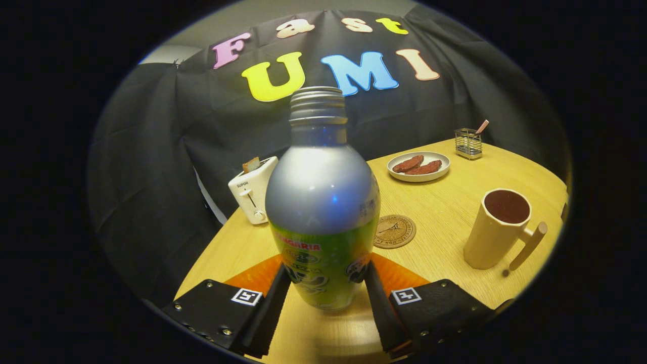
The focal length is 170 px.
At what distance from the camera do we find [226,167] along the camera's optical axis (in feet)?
2.34

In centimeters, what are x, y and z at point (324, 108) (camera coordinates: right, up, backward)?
(-0.2, 4.5, -7.3)

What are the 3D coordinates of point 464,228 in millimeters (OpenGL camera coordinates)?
(239, -81, -212)

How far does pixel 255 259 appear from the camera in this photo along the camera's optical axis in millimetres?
312

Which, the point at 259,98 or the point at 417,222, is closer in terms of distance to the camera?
the point at 417,222

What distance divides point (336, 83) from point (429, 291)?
0.82 meters

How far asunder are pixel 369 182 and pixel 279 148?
69.8 cm

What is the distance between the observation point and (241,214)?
557 mm

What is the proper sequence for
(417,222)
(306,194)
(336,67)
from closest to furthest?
(306,194)
(417,222)
(336,67)

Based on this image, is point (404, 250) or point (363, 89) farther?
point (363, 89)

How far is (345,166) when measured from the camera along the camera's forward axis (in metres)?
0.08

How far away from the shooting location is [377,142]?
28.12 inches

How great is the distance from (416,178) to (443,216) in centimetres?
15.6

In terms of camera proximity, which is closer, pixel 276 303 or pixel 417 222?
pixel 276 303

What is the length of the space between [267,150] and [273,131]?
10.9 cm

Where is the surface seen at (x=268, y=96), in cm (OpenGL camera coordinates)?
(-26.9, 47.7, -60.4)

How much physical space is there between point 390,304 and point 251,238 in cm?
42.0

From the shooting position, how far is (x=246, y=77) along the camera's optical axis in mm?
547

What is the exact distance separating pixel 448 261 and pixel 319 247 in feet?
0.75

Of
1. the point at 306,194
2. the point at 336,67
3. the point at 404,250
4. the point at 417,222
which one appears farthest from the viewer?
the point at 336,67

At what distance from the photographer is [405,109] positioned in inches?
25.77

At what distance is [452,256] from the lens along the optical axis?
18.0 centimetres

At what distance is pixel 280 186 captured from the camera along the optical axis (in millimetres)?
78
